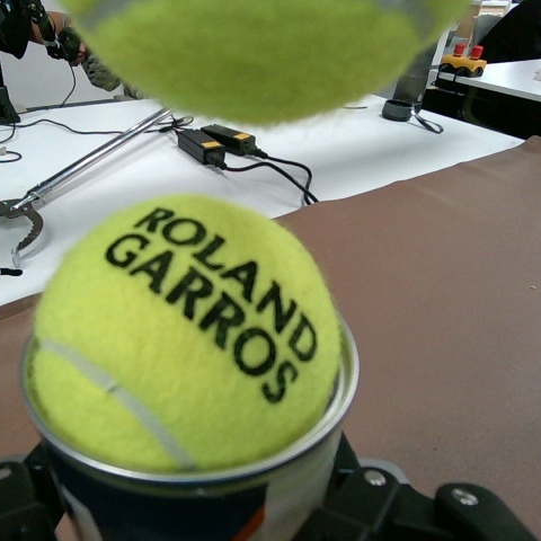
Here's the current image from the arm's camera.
Input: What would it take, sideways and vertically, for the arm to point at the yellow-green ball located at [244, 61]?
Options: right 1.3 cm / up 10.8 cm | right 1.3 cm / down 10.8 cm
Output: right 1.3 cm / up 10.8 cm
Input: Sideways, where's the can compared to the fingertips?
Output: Right 1.7 cm
Input: Camera distance of the yellow-green ball located at [244, 61]?
Options: 11.6 cm | 7.9 cm | 5.4 cm | 17.1 cm
Output: 7.9 cm
